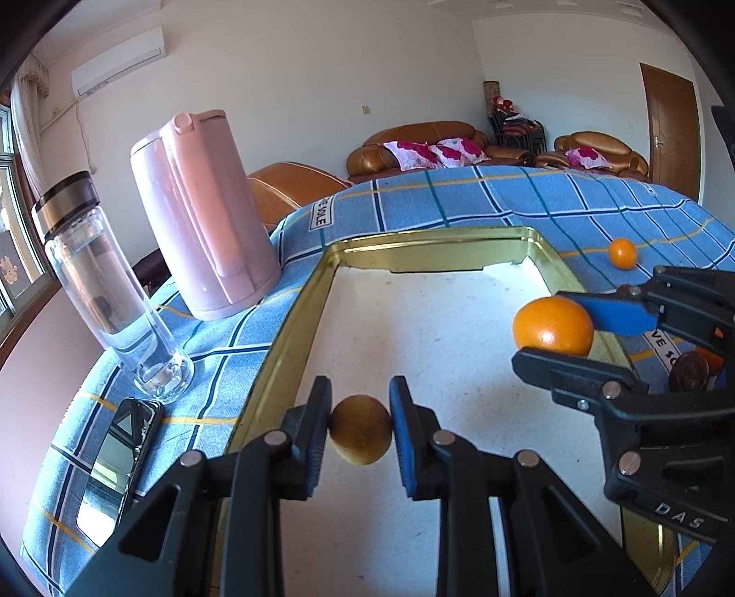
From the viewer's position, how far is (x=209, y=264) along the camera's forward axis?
259mm

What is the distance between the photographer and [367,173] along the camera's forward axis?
7.427ft

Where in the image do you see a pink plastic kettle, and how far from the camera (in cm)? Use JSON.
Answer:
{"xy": [201, 220], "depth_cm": 19.4}

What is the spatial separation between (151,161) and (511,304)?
1.166ft

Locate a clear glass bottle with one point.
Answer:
(110, 294)

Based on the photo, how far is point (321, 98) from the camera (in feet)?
6.518

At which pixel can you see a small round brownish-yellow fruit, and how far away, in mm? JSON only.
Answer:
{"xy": [361, 429], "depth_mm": 98}

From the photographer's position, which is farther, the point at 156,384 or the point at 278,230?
the point at 278,230

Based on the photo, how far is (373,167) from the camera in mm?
2204

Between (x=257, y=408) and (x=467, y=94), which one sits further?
(x=467, y=94)

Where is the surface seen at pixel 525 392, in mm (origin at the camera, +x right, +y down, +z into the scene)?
(100, 47, 144)

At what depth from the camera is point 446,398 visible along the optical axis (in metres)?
0.157

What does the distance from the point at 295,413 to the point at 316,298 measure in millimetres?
138

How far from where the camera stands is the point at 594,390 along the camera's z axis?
68mm

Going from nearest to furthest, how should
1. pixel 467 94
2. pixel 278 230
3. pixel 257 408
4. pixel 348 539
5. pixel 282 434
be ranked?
pixel 282 434 → pixel 348 539 → pixel 257 408 → pixel 278 230 → pixel 467 94

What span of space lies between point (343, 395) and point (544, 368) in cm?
12.0

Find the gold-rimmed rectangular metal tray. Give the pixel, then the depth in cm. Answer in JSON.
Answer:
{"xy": [294, 316], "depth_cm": 18.4}

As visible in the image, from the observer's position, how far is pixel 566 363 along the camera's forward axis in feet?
0.264

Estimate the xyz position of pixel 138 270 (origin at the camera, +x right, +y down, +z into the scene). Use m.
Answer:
(-1.482, -0.295, 1.445)

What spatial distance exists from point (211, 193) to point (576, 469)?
305mm

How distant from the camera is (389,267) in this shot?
26.6 centimetres
